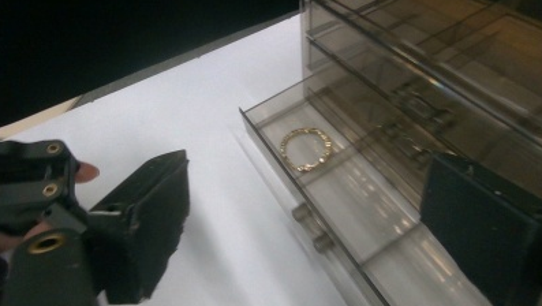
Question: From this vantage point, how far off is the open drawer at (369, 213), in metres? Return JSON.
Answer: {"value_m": 0.213}

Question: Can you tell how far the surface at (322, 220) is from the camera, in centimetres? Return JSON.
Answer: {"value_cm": 18.3}

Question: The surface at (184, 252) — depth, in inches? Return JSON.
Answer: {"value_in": 8.4}

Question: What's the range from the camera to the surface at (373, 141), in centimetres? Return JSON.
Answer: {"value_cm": 21.6}

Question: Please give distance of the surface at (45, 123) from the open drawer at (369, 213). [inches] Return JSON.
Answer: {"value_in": 13.0}

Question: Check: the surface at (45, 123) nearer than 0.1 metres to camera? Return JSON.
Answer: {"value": false}

